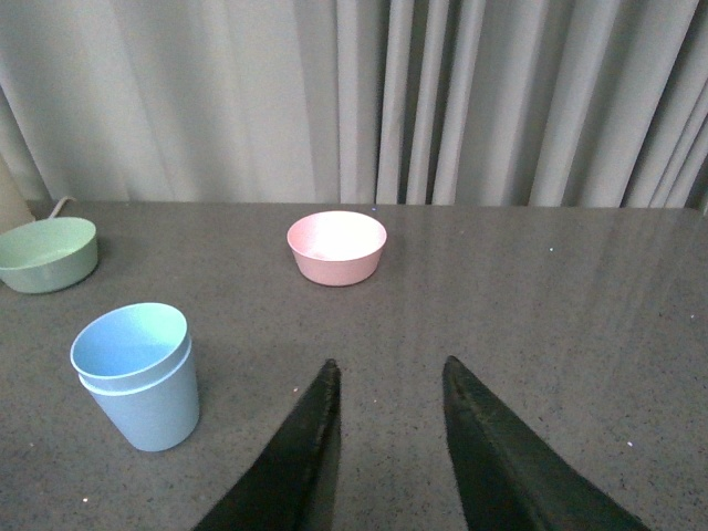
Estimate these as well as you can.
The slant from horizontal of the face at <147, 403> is 81°.
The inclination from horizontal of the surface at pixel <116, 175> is 86°.
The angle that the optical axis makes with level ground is 32°.
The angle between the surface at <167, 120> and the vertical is 2°.
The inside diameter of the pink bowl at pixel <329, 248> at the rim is 0.124 m.
